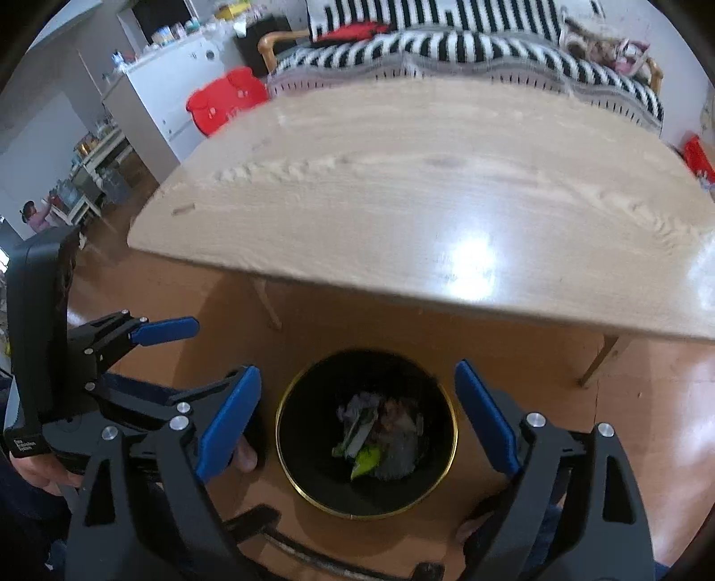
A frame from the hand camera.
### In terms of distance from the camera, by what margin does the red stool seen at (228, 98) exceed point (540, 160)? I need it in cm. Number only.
57.6

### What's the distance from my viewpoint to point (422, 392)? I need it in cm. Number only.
40.7

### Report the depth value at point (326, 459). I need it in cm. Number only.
43.6

